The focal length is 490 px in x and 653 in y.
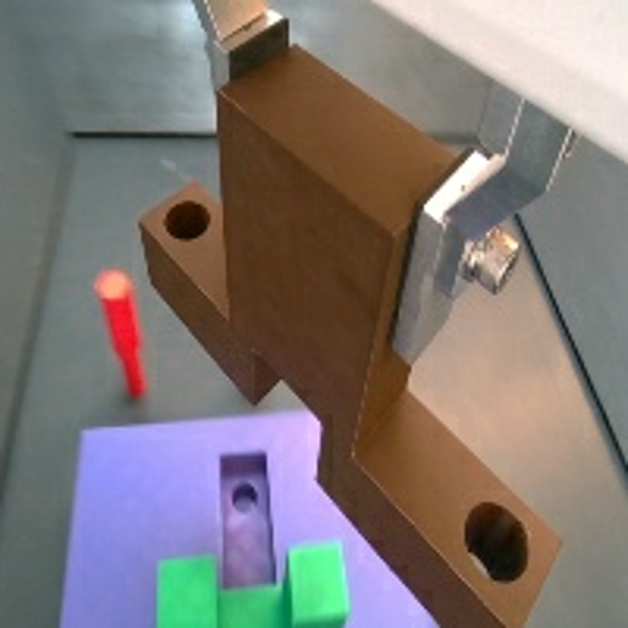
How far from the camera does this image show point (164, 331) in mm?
471

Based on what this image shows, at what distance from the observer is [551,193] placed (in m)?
0.597

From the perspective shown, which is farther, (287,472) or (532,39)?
(287,472)

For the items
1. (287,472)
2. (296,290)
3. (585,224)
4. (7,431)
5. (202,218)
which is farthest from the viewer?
(585,224)

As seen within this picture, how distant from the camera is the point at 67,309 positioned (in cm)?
47.2

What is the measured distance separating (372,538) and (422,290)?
9.0 centimetres

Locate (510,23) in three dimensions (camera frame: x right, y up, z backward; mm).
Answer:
(27, 30, -68)

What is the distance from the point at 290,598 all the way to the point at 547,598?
0.234 meters

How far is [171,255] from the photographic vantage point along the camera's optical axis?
21.4 centimetres

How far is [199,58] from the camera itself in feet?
2.025

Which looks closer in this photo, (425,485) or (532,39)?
(532,39)

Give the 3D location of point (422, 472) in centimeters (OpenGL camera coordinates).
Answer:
(3.8, -4.1, -17.1)

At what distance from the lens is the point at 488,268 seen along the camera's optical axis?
0.112m

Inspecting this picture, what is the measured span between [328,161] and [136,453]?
27.3cm

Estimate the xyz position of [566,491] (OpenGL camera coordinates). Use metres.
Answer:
(0.221, -0.117, -0.431)

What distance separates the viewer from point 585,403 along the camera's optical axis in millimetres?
482

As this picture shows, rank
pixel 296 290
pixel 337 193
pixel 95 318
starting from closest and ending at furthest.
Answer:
pixel 337 193 < pixel 296 290 < pixel 95 318

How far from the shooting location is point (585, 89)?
65 millimetres

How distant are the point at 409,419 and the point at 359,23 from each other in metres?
0.562

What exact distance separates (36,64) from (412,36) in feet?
1.548

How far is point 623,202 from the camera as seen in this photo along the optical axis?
21.21 inches

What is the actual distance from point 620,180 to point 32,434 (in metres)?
0.620

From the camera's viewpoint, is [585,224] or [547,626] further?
[585,224]
